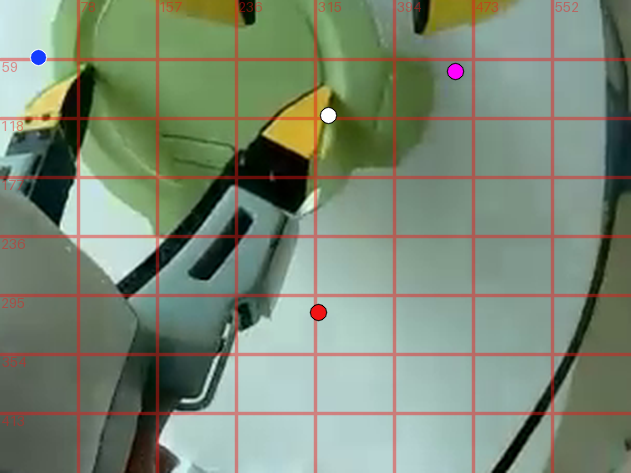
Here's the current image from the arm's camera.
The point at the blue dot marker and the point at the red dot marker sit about 300 millimeters from each other.
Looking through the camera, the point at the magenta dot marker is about 232 millimeters away.
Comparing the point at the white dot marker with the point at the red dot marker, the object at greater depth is the point at the red dot marker.
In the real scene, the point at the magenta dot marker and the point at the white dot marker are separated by 106 millimeters, point to point.
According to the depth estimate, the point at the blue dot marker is 259 millimeters from the camera.
